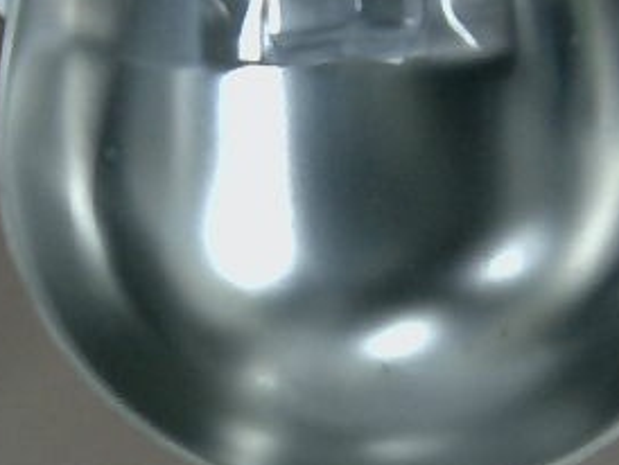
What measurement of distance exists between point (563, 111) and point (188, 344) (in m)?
0.056

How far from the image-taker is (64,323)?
0.127m

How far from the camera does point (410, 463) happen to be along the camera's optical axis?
11.8 cm

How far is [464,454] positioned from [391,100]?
0.045 metres

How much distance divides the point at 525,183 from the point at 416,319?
22 millimetres

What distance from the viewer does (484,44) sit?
0.138 meters

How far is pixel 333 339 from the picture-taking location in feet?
0.408

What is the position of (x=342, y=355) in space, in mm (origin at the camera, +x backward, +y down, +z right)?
(-124, 15, 4)

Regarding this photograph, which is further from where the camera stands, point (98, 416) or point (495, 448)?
point (98, 416)

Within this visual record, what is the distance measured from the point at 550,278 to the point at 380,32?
0.125ft

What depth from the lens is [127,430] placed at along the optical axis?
0.328 meters

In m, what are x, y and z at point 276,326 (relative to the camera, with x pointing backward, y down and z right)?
(-0.125, 0.011, -0.004)

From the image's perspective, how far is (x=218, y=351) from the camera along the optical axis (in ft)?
0.410

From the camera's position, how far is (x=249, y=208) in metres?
0.129

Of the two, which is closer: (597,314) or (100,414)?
(597,314)

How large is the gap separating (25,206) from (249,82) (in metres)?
0.032

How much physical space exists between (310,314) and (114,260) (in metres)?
0.025

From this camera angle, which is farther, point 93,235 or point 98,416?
point 98,416

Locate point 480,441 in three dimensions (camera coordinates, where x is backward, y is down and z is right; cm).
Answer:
(-12.0, 2.4, 2.0)

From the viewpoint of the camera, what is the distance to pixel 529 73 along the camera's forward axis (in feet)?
0.449

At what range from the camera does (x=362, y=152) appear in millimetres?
131
